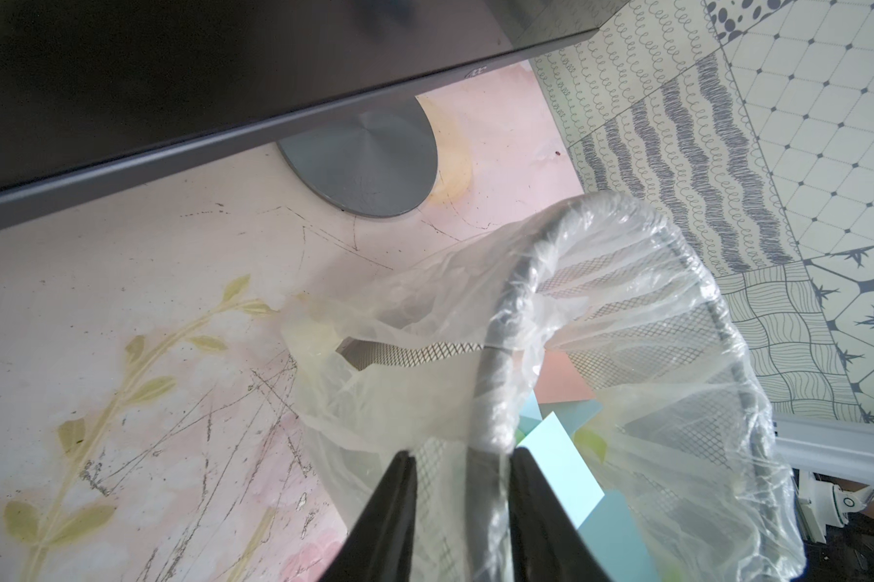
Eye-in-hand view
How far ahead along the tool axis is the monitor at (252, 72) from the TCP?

7.0 cm

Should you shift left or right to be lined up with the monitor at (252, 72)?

left

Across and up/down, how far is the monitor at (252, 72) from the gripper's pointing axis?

7.3 cm to the left, 9.7 cm up

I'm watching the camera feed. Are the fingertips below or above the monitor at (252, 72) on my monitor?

below

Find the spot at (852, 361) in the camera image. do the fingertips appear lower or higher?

lower

